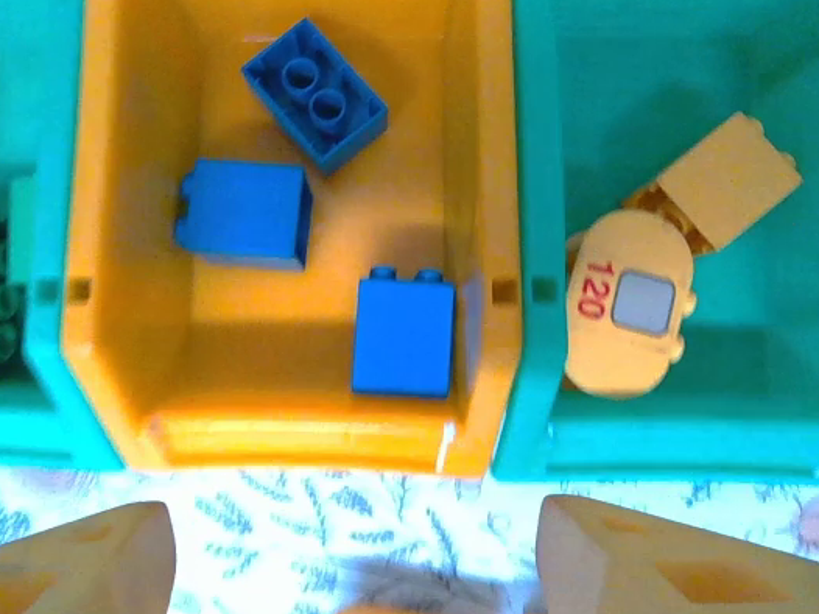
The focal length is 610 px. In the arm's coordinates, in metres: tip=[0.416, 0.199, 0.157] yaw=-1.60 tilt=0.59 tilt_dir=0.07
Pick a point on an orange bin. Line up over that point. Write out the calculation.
Orange bin: pixel (298, 430)
Spot straight below the gripper: (373, 455)
Gap right in the picture ≈ -0.023 m
Gap up in the picture ≈ 0.008 m
Picture right, in the arm's axes = (cos(yaw), sin(yaw)) = (cos(-1.60), sin(-1.60)) = (-0.029, -1.000)
Picture up, in the arm's axes = (-sin(yaw), cos(yaw)) = (1.000, -0.029)
Move = gap right * picture right + gap up * picture up = -0.023 * (-0.029, -1.000) + 0.008 * (1.000, -0.029) = (0.009, 0.023) m
Goal = tip + move = (0.416, 0.199) + (0.009, 0.023) = (0.425, 0.222) m
Length of the move = sqrt(0.009^2 + 0.023^2) = 0.025 m
Lined up before moving (within 0.02 m)? 0.025 >= 0.02, so no
